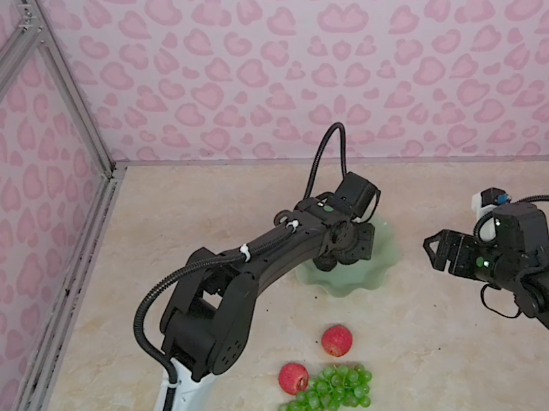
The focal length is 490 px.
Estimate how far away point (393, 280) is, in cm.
101.6
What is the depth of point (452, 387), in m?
0.879
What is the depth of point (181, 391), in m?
0.589
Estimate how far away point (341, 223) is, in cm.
73.6
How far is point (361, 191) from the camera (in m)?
0.795
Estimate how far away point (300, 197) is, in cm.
116.9
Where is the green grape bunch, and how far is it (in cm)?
(333, 387), 82.9 cm
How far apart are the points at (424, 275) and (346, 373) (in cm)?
30.0
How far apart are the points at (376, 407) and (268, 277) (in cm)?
39.9
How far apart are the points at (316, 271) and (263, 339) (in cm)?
17.5
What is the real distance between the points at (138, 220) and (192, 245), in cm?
15.7
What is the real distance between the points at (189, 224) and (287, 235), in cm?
52.8
